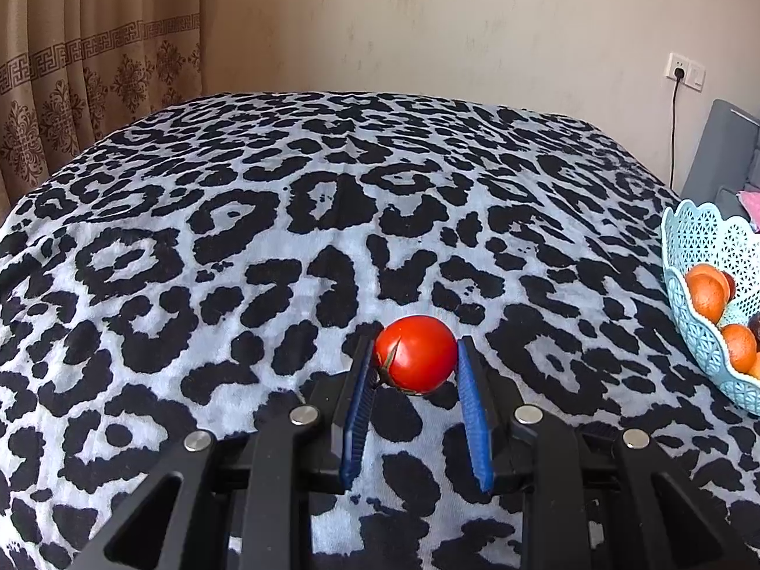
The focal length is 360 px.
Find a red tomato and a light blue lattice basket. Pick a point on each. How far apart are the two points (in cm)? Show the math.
Red tomato: pixel (418, 350), depth ≈ 10.9 cm
Light blue lattice basket: pixel (696, 235), depth ≈ 24.1 cm
Offset in the image plane ≈ 24.8 cm
Depth offset = 24.1 − 10.9 = 13.2 cm
Total distance = √(offset in the image plane² + depth offset²) = √(24.8² + 13.2²) = 28.1 cm
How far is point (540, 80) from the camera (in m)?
0.902
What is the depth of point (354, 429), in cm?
7.8
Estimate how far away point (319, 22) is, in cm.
81.7
